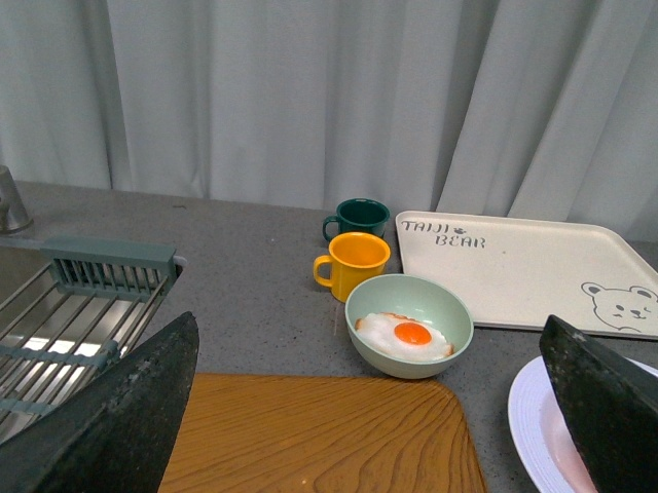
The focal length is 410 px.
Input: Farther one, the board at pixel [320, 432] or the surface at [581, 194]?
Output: surface at [581, 194]
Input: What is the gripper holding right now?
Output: Nothing
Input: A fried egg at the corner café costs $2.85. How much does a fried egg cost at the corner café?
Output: $2.85
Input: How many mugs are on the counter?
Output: Two mugs
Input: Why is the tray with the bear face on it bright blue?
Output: The tray with the bear face is actually cream-coloured, not blue.
